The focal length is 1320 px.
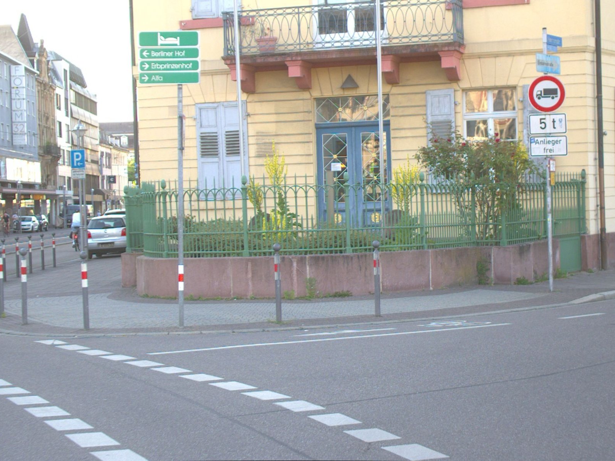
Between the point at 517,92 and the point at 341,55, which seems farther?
the point at 517,92

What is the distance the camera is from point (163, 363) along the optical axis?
12.7 metres

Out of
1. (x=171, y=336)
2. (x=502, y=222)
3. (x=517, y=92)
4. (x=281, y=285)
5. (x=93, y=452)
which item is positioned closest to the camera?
(x=93, y=452)

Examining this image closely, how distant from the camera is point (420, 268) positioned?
809 inches

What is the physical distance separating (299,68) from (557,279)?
7.28 metres

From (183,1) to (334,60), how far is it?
3.58m

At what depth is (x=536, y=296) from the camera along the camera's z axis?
2002 centimetres

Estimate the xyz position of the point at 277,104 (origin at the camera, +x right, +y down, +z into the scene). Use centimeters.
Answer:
(-62, -259, 2721)

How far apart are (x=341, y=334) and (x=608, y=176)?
12.2m

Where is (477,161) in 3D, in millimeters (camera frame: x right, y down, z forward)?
(2925, -1182, 22698)

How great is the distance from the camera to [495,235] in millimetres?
23044

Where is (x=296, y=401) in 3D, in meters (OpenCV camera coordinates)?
(-0.08, 1.29, 10.02)

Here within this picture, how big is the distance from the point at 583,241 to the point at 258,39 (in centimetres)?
785

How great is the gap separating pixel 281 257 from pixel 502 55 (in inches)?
325

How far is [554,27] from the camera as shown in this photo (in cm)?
2556

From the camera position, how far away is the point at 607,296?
1985 cm

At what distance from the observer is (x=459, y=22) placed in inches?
1026

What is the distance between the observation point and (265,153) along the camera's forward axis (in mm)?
27317

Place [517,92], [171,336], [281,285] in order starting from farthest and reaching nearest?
1. [517,92]
2. [281,285]
3. [171,336]

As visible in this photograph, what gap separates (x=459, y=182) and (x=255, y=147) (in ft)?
14.2

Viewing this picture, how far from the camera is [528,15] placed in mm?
25673

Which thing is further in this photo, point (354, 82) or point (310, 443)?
point (354, 82)

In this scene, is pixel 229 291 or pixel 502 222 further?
pixel 502 222
